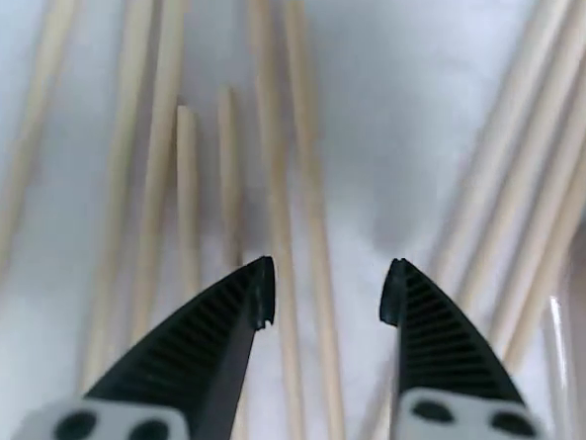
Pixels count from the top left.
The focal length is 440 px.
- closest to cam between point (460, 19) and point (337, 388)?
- Point (460, 19)
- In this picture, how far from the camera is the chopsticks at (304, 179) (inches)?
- 5.1 inches
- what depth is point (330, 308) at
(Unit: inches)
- 5.5 inches
